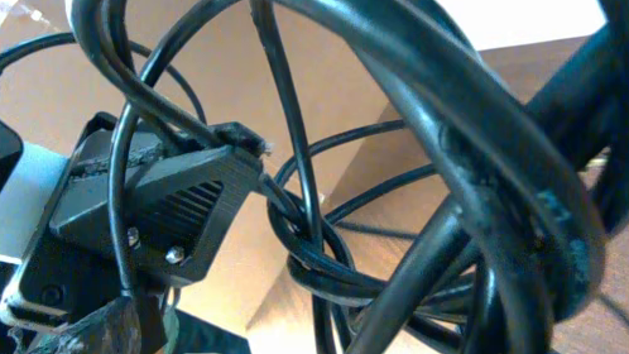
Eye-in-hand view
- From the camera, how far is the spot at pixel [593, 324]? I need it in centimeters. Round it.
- 40 centimeters.
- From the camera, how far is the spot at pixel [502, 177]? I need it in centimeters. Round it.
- 6 centimeters.
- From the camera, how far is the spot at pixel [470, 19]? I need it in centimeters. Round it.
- 74 centimeters.
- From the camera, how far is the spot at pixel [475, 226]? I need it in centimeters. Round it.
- 6 centimeters.
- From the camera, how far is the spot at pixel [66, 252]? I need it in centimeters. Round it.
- 15 centimeters.
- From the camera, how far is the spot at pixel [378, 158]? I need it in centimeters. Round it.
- 93 centimeters.
